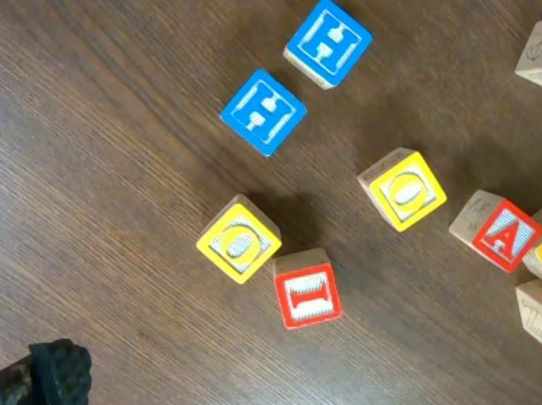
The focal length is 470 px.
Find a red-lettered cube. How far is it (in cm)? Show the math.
Pixel: (492, 226)
Edges: (465, 206), (526, 251)
Size in the image = sqrt((526 - 465)**2 + (251 - 206)**2) = 76 px
Real size ~ 4.0 cm
Distance = focal length * real size / size in the image = 470 * 4.0 / 76 = 24.7 cm
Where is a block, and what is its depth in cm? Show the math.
Pixel: (399, 182)
Edges: (375, 207), (430, 168)
Size in the image = sqrt((430 - 375)**2 + (207 - 168)**2) = 67 px
Real size ~ 3.3 cm
Distance = focal length * real size / size in the image = 470 * 3.3 / 67 = 23.1 cm
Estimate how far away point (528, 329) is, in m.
0.281
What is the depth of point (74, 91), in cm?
23.8
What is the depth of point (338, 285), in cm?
27.1
